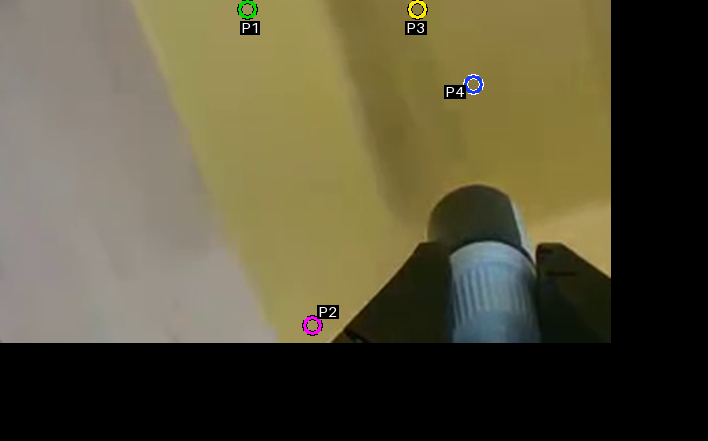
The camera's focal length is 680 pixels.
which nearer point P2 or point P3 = point P3
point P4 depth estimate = 15.4 centimeters
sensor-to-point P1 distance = 16.1 centimeters
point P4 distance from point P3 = 2.2 centimeters
